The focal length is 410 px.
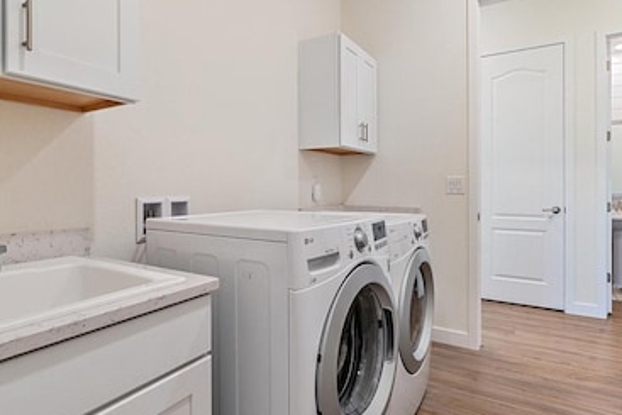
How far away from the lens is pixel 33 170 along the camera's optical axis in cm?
121

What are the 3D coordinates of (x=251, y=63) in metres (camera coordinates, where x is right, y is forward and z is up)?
(-0.32, 2.15, 0.76)

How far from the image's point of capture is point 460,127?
272cm

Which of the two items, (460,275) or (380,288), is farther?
(460,275)

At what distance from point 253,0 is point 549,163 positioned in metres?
2.82

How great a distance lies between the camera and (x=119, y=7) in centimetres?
114

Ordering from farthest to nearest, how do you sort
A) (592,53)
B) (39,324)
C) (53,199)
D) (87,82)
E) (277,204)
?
(592,53) > (277,204) > (53,199) > (87,82) > (39,324)

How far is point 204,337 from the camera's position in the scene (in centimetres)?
101

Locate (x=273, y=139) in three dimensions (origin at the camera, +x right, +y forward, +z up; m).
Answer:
(-0.22, 2.33, 0.39)

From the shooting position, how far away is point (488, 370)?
2.45 meters

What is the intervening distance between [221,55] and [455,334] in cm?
225

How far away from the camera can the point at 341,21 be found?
10.3 ft

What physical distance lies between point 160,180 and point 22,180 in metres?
0.51

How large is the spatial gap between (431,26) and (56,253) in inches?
103

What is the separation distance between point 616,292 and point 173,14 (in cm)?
454

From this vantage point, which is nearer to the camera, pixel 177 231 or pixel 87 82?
pixel 87 82

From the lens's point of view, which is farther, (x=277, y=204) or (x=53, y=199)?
(x=277, y=204)

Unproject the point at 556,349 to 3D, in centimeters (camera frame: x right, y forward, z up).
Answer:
(156, 277, -91)

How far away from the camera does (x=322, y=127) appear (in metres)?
2.48

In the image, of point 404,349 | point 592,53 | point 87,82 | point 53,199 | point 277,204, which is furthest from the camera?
point 592,53

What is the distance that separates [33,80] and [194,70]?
885mm

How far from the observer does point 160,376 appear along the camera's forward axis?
0.90 meters

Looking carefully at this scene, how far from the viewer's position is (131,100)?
46.6 inches
